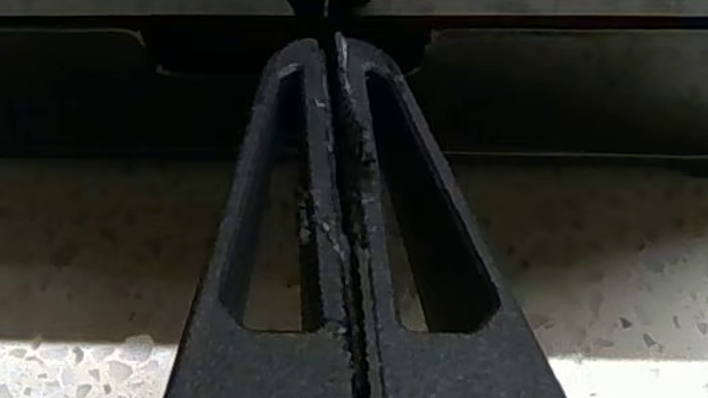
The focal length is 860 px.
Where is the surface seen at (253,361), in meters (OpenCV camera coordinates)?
(-0.009, 0.015, 0.079)

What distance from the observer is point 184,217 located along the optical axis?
0.17 metres

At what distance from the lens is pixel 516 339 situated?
84mm

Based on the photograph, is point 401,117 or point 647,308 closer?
point 401,117

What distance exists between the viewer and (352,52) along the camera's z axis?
12.2cm

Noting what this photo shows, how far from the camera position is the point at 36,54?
13.5cm

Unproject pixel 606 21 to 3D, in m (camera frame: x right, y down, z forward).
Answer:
(0.037, -0.026, 0.130)

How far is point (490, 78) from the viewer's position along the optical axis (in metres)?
0.14

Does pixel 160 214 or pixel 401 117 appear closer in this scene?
pixel 401 117

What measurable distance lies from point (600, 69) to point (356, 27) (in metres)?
0.04

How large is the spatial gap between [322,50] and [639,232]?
0.267ft

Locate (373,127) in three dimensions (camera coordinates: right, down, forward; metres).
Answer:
(0.002, -0.010, 0.118)

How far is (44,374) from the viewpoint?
0.16 meters

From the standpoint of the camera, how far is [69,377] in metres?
0.16

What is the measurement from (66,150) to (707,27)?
11.7cm

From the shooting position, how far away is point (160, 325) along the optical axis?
0.17m

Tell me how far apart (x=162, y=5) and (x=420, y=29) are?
39 mm

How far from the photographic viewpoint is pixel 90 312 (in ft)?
0.54

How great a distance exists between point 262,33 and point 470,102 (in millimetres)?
40
